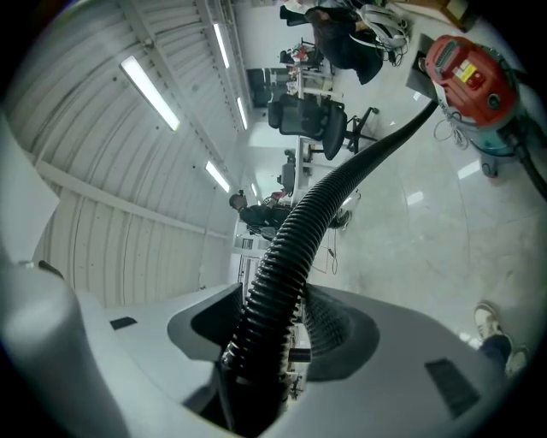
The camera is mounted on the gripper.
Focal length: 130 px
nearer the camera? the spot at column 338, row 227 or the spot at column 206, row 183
The spot at column 338, row 227
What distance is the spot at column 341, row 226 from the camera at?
About 5.5 ft
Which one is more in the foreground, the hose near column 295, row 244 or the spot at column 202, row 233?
The hose near column 295, row 244
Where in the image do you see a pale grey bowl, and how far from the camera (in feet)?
Not visible
